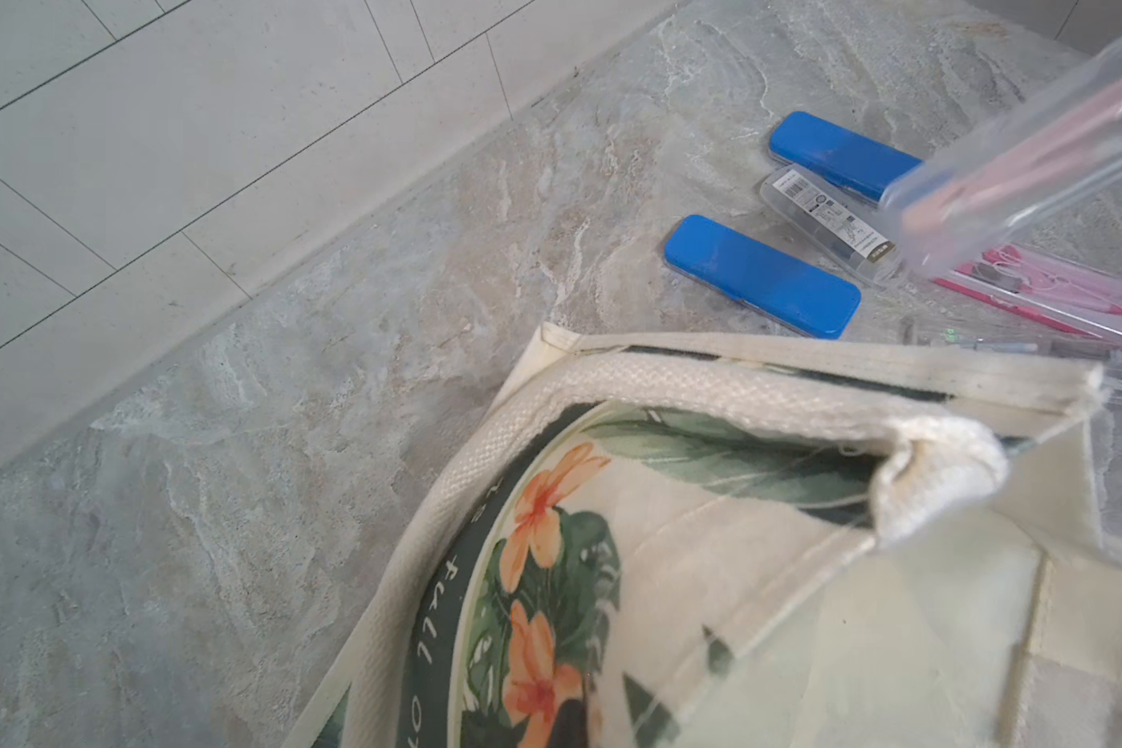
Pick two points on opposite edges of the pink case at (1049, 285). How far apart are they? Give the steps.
Actual size ~ 5.2 cm
Endpoints: (1037, 320), (1060, 258)
Size in the image = sqrt((1060 - 1037)**2 + (320 - 258)**2) = 66 px
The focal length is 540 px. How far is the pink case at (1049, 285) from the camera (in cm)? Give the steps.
Depth = focal length * actual size / size in the image = 540 * 5.2 / 66 = 42.5 cm
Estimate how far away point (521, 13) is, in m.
0.52
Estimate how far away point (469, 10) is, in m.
0.50
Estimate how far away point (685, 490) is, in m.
0.10
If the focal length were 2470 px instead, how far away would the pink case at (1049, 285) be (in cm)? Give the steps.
Depth = focal length * actual size / size in the image = 2470 * 5.2 / 66 = 194.6 cm
